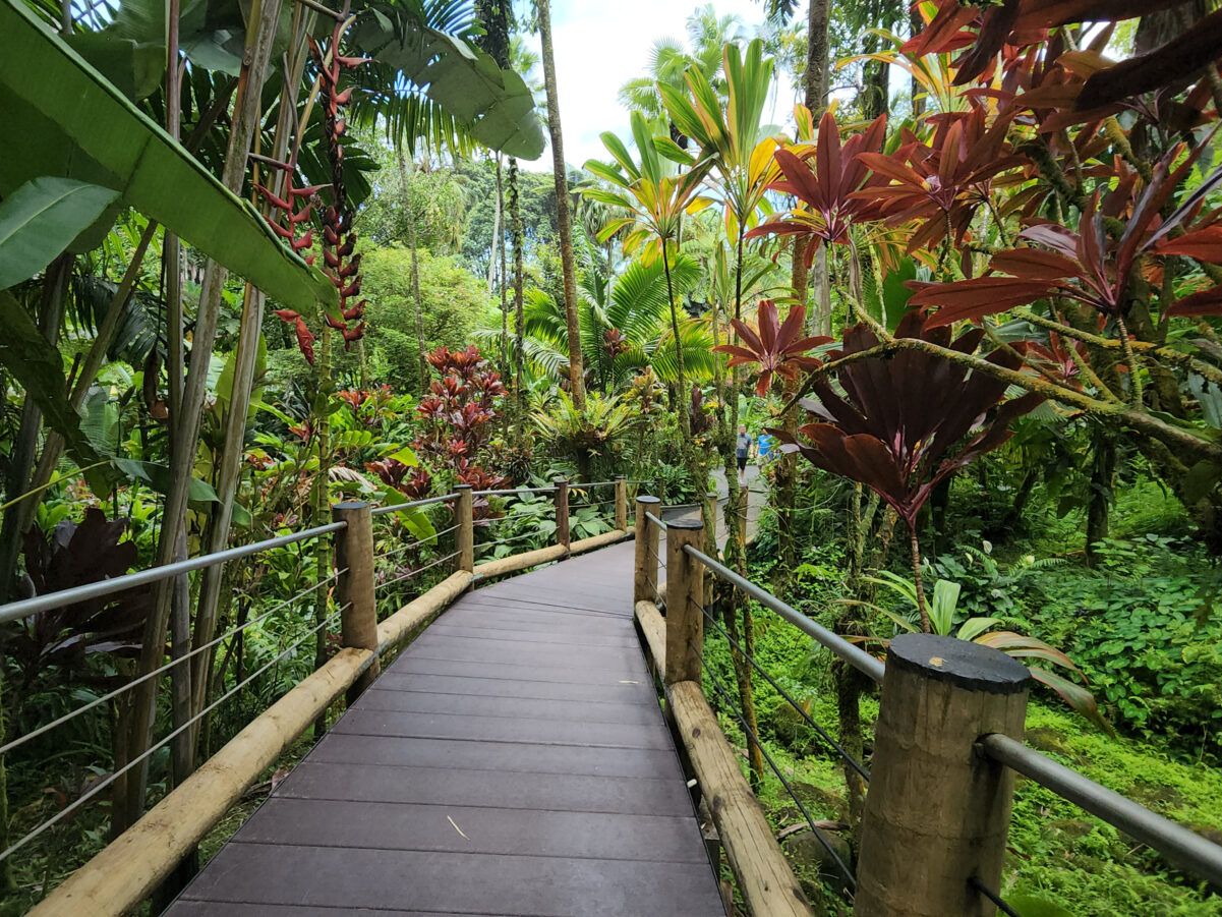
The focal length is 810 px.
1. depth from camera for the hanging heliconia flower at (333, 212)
6.3 ft
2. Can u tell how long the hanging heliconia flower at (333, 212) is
2.7 ft
